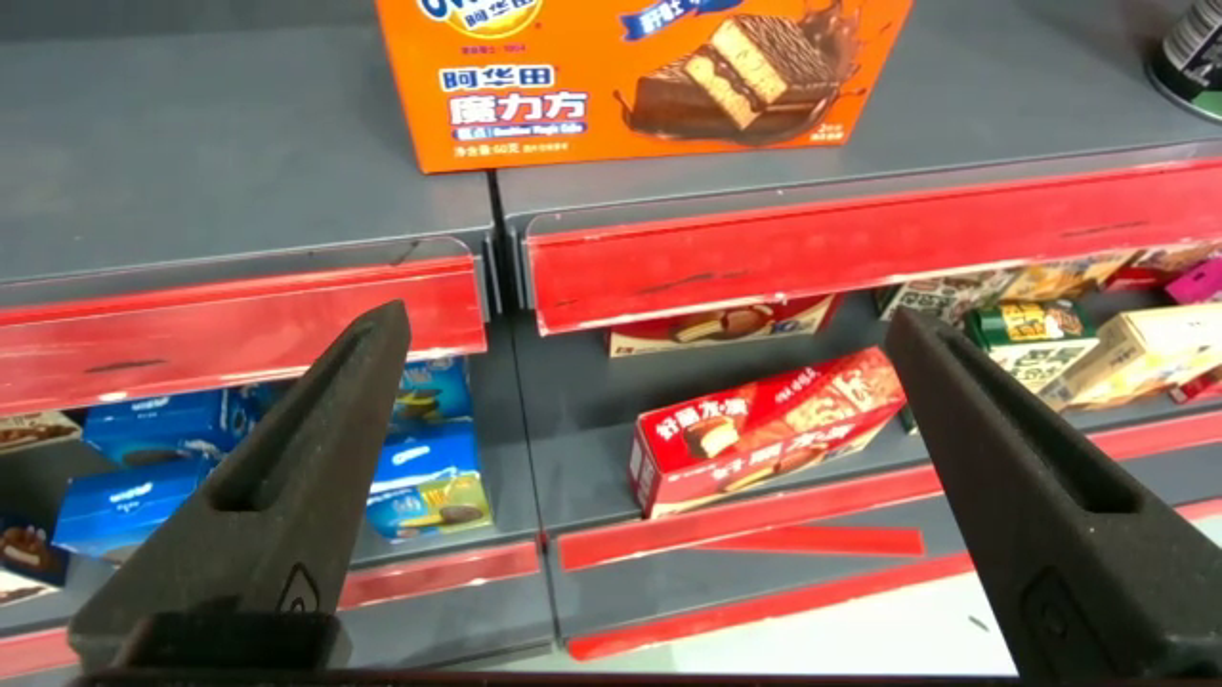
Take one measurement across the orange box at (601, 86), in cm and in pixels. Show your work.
Actual size ~ 18.6 cm
Endpoints: (396, 86), (873, 86)
Size in pixels = 873 - 396 = 477 px
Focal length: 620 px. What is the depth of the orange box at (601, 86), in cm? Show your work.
Depth = focal length * actual size / size in pixels = 620 * 18.6 / 477 = 24.2 cm
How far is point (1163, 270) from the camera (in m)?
0.71
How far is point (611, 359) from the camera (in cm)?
68.6
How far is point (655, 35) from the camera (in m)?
0.22
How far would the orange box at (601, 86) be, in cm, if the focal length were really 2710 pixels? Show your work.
Depth = focal length * actual size / size in pixels = 2710 * 18.6 / 477 = 105.7 cm
